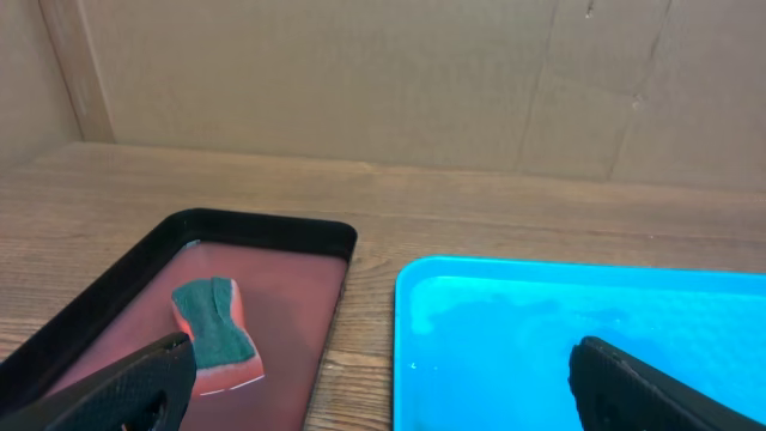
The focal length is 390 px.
> how far forward must the claw go to be level with the soapy dark red tray near <200, 237>
Round it. Reply in plain English.
The forward offset of the soapy dark red tray near <200, 237> from the gripper's fingertips along the approach axis is 28 centimetres.
> What distance along the pointing axis separates the jaws from the sponge near <208, 313>? Round it. Reply in plain English.
The forward distance from the fingertips along the gripper's axis to the sponge near <208, 313> is 15 centimetres.
> how far left or right do the fingers have to go to be in line with the soapy dark red tray near <200, 237>
Round it. Reply in plain English.
Taken left-right from the claw, the soapy dark red tray near <200, 237> is located 19 centimetres left.
> Need the left-right offset of the sponge near <208, 313> wrt the fingertips. Round it. Reply in plain English.
For the fingers to line up with the sponge near <208, 313>, the hand should shift 13 centimetres left.
